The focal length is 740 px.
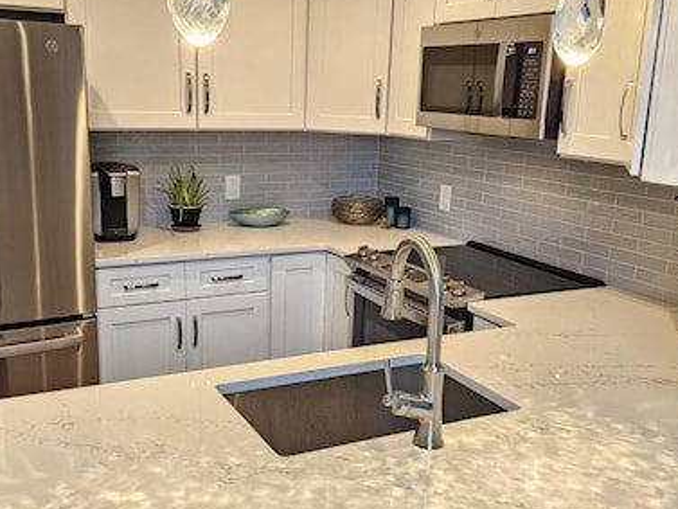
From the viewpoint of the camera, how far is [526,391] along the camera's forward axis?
65.9 inches

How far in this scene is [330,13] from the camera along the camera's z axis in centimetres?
329

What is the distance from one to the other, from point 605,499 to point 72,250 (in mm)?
2036

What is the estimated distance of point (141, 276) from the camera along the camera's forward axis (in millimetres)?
2864

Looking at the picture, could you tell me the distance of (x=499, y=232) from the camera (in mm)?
3188

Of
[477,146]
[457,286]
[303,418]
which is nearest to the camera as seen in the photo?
[303,418]

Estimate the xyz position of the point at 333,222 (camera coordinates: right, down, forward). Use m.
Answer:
(-0.03, -0.16, 3.77)

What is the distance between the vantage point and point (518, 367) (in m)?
1.81

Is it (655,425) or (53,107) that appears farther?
(53,107)

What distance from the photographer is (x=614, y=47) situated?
2218mm

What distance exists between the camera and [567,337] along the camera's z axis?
2.05m

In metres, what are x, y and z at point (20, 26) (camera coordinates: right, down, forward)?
(-1.05, -0.75, 2.42)

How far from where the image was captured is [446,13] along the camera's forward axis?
2.89 metres

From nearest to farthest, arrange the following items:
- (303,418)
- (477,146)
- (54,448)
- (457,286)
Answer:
(54,448)
(303,418)
(457,286)
(477,146)

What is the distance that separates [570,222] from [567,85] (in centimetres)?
64

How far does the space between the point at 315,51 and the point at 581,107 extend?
55.3 inches

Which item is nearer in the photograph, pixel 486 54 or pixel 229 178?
pixel 486 54

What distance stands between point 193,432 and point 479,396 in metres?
0.67

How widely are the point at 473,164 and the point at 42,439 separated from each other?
7.78 ft

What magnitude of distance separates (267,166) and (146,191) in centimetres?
62

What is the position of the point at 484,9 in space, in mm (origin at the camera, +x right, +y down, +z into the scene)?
(531, -891, 2696)

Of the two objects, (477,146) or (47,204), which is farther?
(477,146)

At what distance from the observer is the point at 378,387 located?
1.78 m
